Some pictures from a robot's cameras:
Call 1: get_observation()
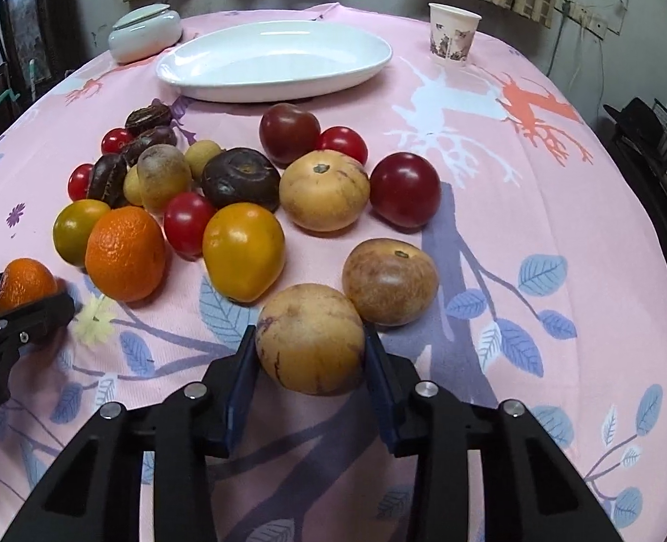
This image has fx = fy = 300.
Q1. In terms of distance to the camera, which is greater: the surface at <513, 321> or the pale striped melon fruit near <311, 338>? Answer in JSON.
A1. {"estimate": "surface at <513, 321>"}

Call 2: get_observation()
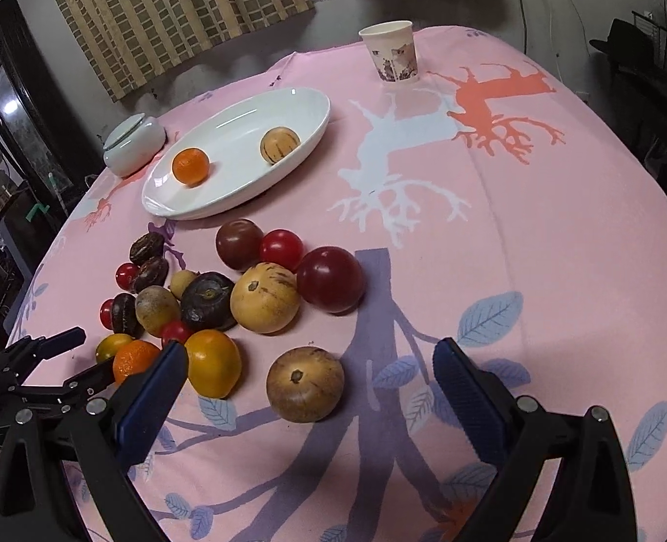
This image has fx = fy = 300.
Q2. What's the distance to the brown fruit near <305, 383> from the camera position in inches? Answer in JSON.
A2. {"estimate_in": 5.3}

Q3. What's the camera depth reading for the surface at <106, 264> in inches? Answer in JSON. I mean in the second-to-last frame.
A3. {"estimate_in": 4.1}

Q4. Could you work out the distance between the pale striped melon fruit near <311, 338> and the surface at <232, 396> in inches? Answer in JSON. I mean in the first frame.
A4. {"estimate_in": 1.3}

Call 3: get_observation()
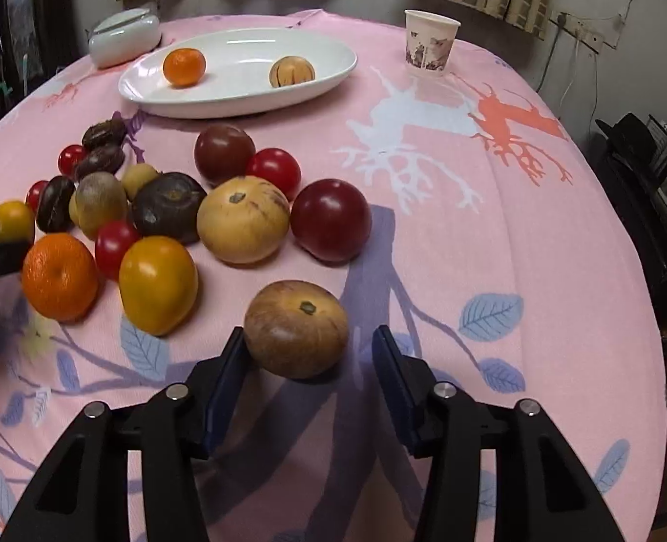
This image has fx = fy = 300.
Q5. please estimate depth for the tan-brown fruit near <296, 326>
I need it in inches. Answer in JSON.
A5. {"estimate_in": 4.0}

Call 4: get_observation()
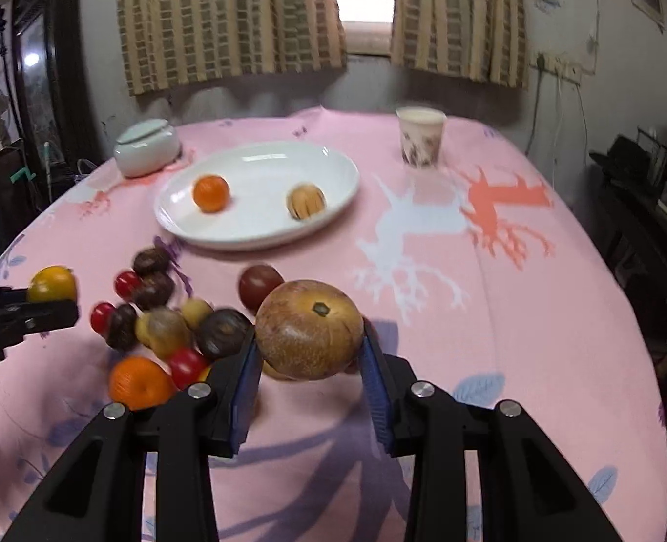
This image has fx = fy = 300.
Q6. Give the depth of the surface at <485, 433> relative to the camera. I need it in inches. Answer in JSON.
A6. {"estimate_in": 2.6}

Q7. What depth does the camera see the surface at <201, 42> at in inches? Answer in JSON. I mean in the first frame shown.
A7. {"estimate_in": 10.9}

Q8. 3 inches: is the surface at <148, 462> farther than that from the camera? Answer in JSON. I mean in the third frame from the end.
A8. {"estimate": true}

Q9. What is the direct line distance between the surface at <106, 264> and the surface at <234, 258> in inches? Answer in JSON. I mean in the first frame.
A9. {"estimate_in": 2.4}

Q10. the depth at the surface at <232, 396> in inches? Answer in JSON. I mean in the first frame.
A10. {"estimate_in": 3.1}

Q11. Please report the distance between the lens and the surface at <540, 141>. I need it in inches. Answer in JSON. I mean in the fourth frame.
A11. {"estimate_in": 34.6}

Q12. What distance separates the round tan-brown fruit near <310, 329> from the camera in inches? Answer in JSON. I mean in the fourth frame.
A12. {"estimate_in": 3.9}

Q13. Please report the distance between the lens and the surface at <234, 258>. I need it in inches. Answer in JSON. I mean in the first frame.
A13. {"estimate_in": 4.5}

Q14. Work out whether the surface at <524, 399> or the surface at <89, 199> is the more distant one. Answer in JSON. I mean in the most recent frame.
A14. {"estimate": "surface at <89, 199>"}

